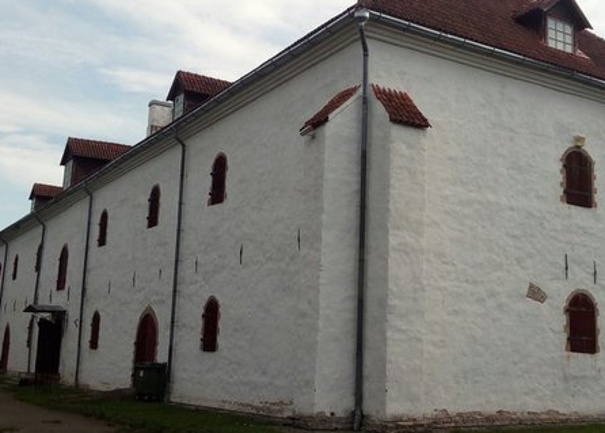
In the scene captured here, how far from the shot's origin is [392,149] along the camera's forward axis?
41.2 ft

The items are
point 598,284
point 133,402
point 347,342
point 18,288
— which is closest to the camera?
point 347,342

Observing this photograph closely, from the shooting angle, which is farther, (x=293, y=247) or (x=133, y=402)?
(x=133, y=402)

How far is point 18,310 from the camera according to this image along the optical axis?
33.8 meters

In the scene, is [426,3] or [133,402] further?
[133,402]

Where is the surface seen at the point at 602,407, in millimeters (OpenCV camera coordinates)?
(5830, 3718, 14680)

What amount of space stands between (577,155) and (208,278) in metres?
8.43

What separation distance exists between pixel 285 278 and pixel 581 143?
22.0 ft

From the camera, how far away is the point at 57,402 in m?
19.1

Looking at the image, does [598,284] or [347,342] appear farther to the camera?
[598,284]

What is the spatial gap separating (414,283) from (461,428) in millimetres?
2630

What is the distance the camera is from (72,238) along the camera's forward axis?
91.5 feet

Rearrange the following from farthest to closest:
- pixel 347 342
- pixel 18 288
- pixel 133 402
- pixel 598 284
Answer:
1. pixel 18 288
2. pixel 133 402
3. pixel 598 284
4. pixel 347 342

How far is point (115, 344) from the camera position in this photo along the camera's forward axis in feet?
73.1

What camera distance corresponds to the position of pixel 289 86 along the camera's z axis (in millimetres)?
15674

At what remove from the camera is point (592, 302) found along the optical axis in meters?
15.0

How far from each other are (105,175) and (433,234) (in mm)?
14246

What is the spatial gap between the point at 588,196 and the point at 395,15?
223 inches

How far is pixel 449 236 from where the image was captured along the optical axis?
13.5 meters

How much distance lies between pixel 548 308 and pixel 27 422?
32.8 ft

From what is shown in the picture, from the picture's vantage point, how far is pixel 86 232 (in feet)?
85.9

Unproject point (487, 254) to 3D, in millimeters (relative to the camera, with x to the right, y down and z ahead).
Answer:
(3371, 693, 13878)

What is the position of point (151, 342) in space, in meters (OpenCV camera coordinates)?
(-3.81, 3.19, 19.97)
